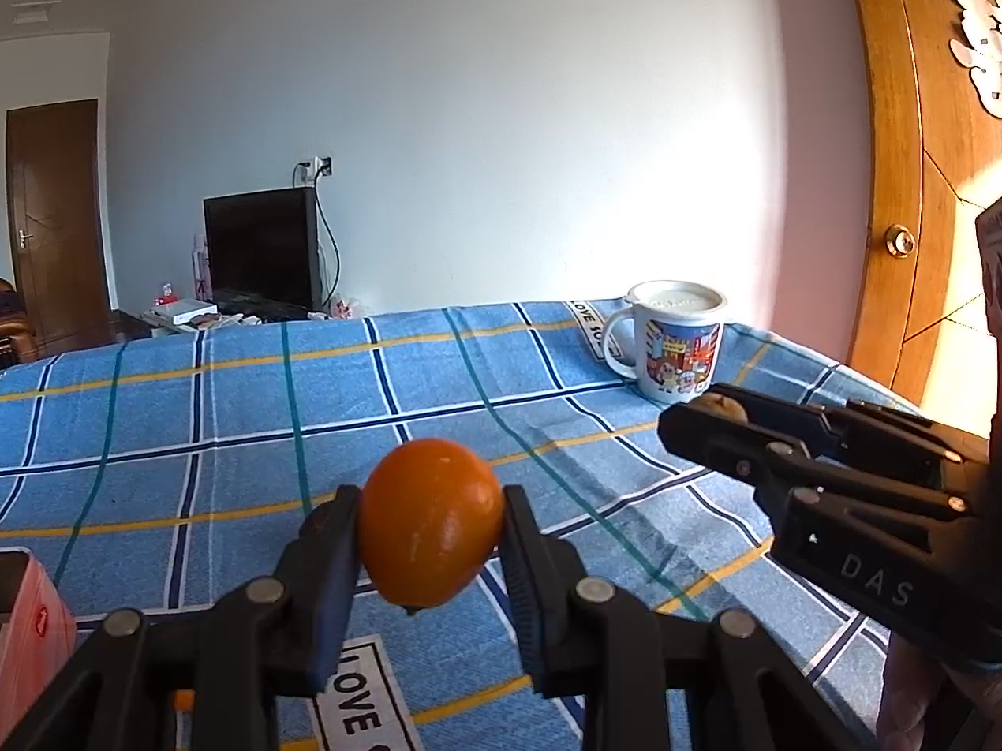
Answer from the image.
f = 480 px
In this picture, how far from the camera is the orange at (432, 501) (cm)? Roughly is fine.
Depth: 10 centimeters.
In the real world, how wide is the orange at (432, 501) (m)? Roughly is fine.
Somewhere near 0.03 meters.
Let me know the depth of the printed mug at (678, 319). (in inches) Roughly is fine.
Somewhere near 14 inches.
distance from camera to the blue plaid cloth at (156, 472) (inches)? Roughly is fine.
The depth is 12 inches.
